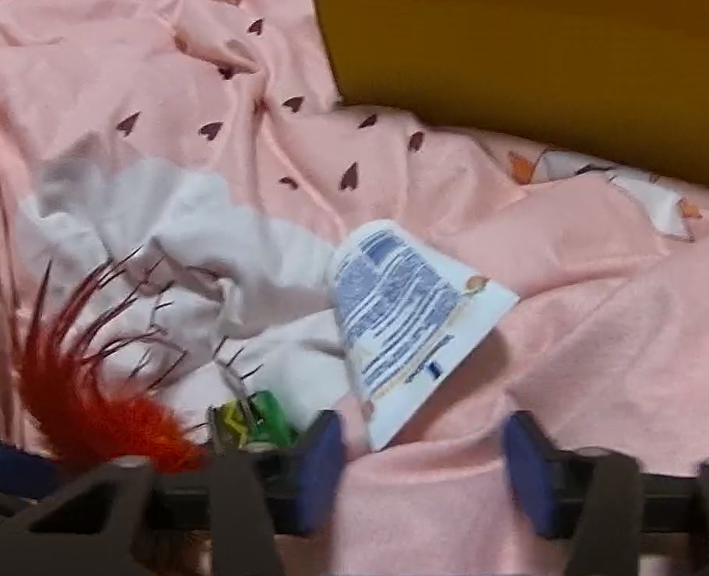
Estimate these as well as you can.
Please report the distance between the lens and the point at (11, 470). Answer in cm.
17.8
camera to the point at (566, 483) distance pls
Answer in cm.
9.1
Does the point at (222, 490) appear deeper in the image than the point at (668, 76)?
Nope.
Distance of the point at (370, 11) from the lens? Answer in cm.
25.2
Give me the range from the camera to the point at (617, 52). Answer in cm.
20.7
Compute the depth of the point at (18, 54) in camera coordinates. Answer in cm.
29.9
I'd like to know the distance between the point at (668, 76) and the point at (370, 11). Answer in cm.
13.8
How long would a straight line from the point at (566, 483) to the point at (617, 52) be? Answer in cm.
18.9
